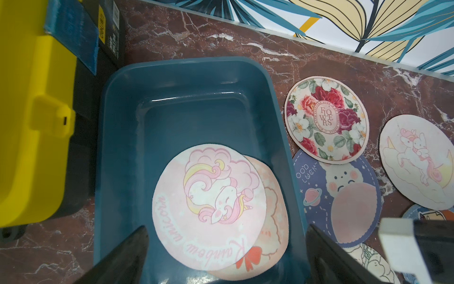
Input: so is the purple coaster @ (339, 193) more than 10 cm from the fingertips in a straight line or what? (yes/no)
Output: Yes
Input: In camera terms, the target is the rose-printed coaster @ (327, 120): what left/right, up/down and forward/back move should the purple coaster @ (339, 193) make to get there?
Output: Left by 0.3 cm, up by 12.8 cm and forward by 3.1 cm
